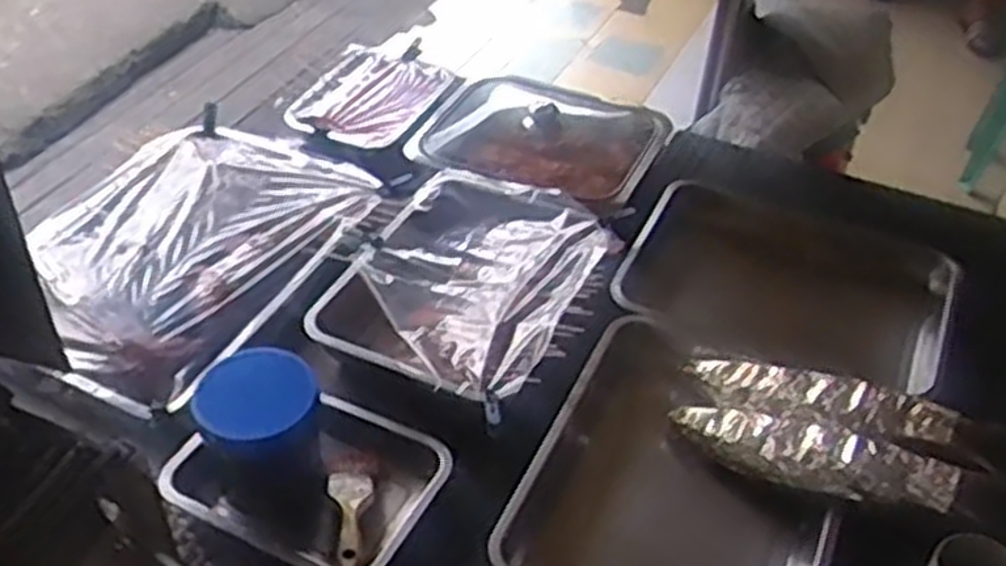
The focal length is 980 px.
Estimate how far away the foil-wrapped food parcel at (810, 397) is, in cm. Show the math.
Edge pixels: (686, 366), (970, 423)
Actual size: about 31.2 cm
Size in the image = sqrt((970 - 686)^2 + (423 - 366)^2) = 290 px
Depth = focal length * actual size / size in the image = 980 * 31.2 / 290 = 105.4 cm
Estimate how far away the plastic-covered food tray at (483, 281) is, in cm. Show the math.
Edge pixels: (378, 233), (585, 329)
Actual size: about 27.8 cm
Size in the image = sqrt((585 - 378)^2 + (329 - 233)^2) = 228 px
Depth = focal length * actual size / size in the image = 980 * 27.8 / 228 = 119.5 cm
